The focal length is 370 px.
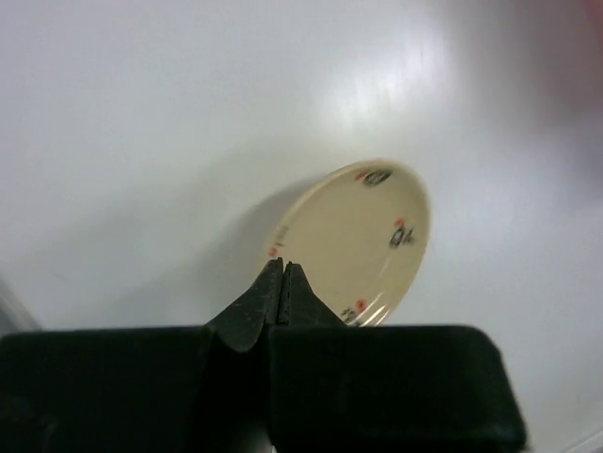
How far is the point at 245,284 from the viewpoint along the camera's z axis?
0.280 metres

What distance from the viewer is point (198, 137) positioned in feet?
0.842

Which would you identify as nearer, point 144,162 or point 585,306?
point 144,162

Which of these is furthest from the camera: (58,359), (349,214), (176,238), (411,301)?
(411,301)

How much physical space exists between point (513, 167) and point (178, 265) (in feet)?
0.859

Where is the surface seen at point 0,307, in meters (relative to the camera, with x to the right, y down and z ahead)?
(-0.218, 0.059, 0.269)

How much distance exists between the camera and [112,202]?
0.853 ft

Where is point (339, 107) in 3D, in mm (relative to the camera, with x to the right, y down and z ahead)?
(26, -84, 261)

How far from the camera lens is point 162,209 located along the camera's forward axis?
264 millimetres

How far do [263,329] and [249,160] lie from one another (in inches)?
7.71

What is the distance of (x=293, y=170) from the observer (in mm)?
267

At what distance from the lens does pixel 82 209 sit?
259 millimetres

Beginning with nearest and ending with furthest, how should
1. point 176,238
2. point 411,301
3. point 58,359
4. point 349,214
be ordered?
point 58,359, point 349,214, point 176,238, point 411,301

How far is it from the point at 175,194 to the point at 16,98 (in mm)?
116

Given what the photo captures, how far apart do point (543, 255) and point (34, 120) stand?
38.7 cm

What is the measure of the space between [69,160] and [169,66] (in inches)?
3.67

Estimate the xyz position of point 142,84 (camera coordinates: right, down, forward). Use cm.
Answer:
(-10.6, -9.5, 24.7)

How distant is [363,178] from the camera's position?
0.239 metres

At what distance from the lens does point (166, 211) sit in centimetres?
26.5

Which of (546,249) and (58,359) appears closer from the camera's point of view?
(58,359)

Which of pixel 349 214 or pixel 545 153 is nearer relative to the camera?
pixel 349 214

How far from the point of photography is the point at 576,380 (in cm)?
32.5
